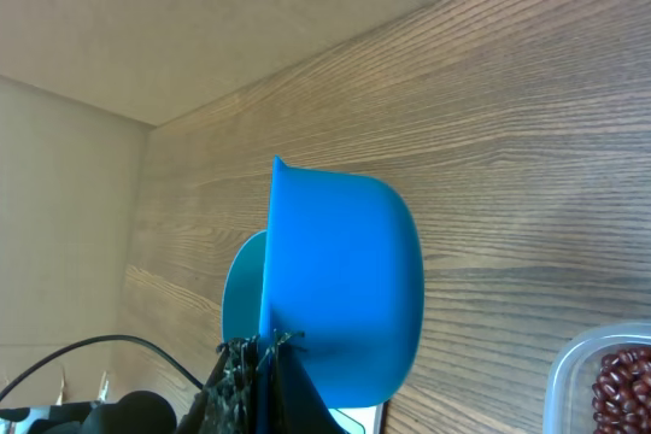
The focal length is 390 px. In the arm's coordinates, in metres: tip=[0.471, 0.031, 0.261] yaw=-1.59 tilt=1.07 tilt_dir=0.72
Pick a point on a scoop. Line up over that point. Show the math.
Scoop: pixel (351, 283)
Where the gripper would land: (585, 341)
Offset right in the image ≈ 0.014 m, ignoring height (the point only appears left of the landing spot because of the viewpoint)
Offset up in the image ≈ 0.018 m
Image right, in the arm's axes = (cos(yaw), sin(yaw)) = (cos(-1.59), sin(-1.59)) = (-0.019, -1.000)
Image up, in the arm's axes = (-sin(yaw), cos(yaw)) = (1.000, -0.019)
Move = offset right × image right + offset up × image up = 0.014 × (-0.019, -1.000) + 0.018 × (1.000, -0.019) = (0.018, -0.014) m
New position = tip + move = (0.471, 0.031) + (0.018, -0.014) = (0.489, 0.017) m
Length of the move = √(0.018² + (-0.014)²) = 0.023 m
Already lined up (within 0.02 m)? 0.023 ≥ 0.02, so no
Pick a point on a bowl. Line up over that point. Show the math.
Bowl: pixel (242, 287)
Where the gripper would land: (585, 341)
Offset right in the image ≈ -0.287 m
Offset up in the image ≈ 0.050 m
Image right, in the arm's axes = (cos(yaw), sin(yaw)) = (cos(-1.59), sin(-1.59)) = (-0.019, -1.000)
Image up, in the arm's axes = (-sin(yaw), cos(yaw)) = (1.000, -0.019)
Move = offset right × image right + offset up × image up = -0.287 × (-0.019, -1.000) + 0.050 × (1.000, -0.019) = (0.055, 0.286) m
New position = tip + move = (0.471, 0.031) + (0.055, 0.286) = (0.526, 0.317) m
Length of the move = √(0.055² + 0.286²) = 0.291 m
Already lined up (within 0.02 m)? 0.291 ≥ 0.02, so no
